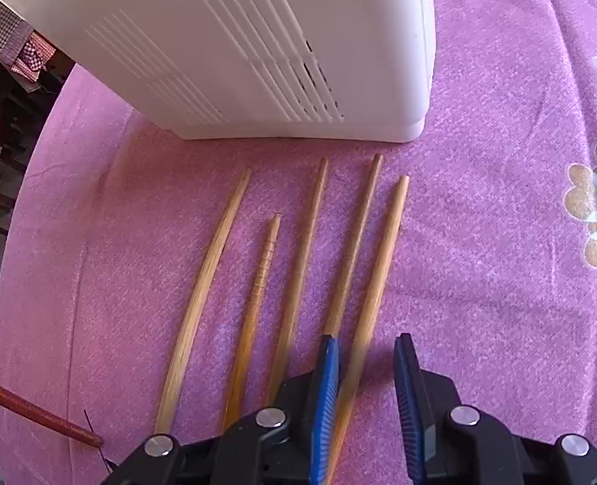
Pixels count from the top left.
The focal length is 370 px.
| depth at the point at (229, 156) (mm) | 177 |
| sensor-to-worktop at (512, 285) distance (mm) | 115 |
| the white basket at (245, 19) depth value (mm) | 89 |
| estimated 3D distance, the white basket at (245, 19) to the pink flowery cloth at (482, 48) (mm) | 123 |
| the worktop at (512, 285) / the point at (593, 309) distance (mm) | 36 |
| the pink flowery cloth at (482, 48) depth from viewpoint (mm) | 145 |
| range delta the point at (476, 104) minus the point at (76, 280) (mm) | -63 |
